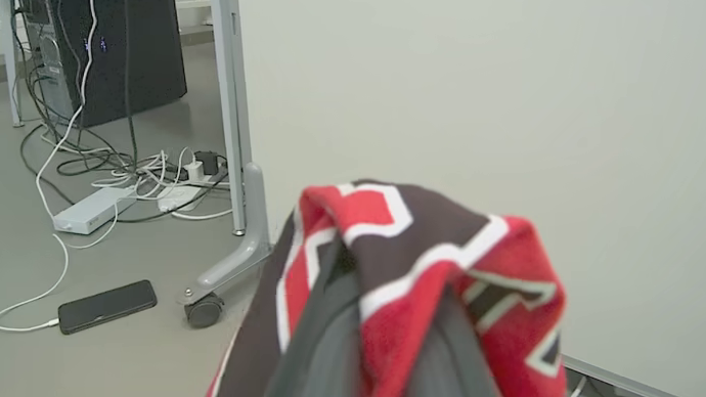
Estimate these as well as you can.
depth of pixel 686,10: 48.3 cm
pixel 2,252 depth value: 114.5 cm
pixel 636,341 vs pixel 234,171 nearer: pixel 636,341
camera-to-pixel 585,337 distance: 69.2 cm
pixel 598,376 to pixel 593,174 depth separation: 10.3 cm
est. distance pixel 593,174 to pixel 636,341: 24.3 cm
